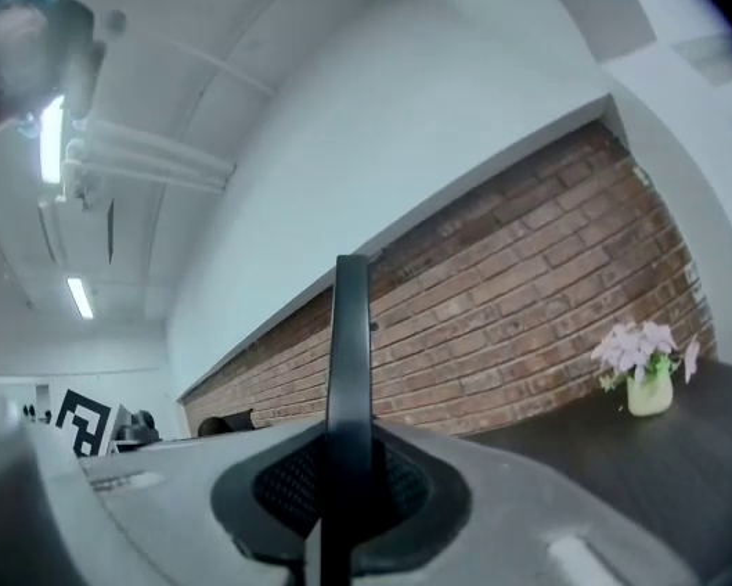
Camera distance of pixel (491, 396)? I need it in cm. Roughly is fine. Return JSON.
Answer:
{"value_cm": 53}
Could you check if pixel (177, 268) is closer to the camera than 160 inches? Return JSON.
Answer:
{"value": true}
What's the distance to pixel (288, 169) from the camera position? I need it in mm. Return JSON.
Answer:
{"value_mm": 974}
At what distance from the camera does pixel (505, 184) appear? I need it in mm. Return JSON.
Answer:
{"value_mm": 567}
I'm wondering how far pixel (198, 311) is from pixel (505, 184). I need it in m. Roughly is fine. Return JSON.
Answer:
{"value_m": 2.39}
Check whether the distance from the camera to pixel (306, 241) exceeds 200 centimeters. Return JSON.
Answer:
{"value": false}
